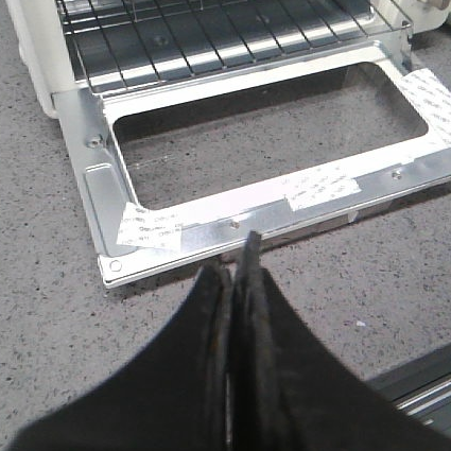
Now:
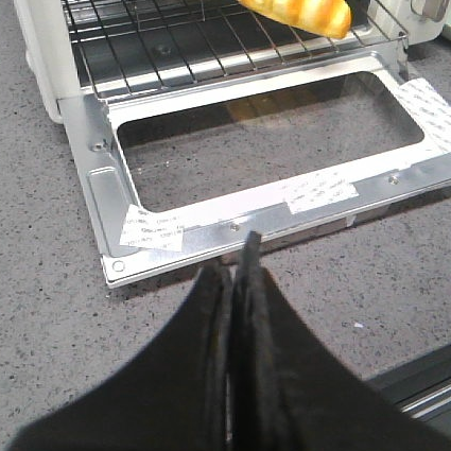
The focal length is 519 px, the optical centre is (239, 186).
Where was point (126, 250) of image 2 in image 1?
[123, 250]
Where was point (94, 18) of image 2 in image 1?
[88, 8]
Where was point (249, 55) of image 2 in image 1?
[249, 46]
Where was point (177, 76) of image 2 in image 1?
[174, 69]
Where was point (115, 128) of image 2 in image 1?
[111, 123]
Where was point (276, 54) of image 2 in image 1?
[276, 45]
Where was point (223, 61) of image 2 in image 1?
[221, 52]
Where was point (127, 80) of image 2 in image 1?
[123, 73]
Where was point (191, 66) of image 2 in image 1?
[188, 58]
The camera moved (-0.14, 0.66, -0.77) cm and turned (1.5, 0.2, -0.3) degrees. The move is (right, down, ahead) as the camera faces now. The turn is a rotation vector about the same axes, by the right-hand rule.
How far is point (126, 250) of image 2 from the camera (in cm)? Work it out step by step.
In image 1: (123, 250)
Lens distortion: small
Without the rotation = (123, 250) rotated by (-1.5, -0.2, 0.3) degrees = (120, 263)
Disparity in y = 263 - 250 = 13 px
Pixels from centre = 263 - 186 = 77 px
Depth = (focal length * move down - pixels from centre * move ahead) / disparity = (519 * 0.66 - 77 * (-0.77)) / 13 = (342.54 - (-59.29)) / 13 = 401.83 / 13 = 30.9 cm
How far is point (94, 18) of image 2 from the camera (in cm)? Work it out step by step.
In image 1: (88, 8)
Lens distortion: small
Without the rotation = (88, 8) rotated by (-1.5, -0.2, 0.3) degrees = (88, 22)
Disparity in x = 88 - 94 = -6 px, too small to triangulate
Depth by eye: about 47.7 cm
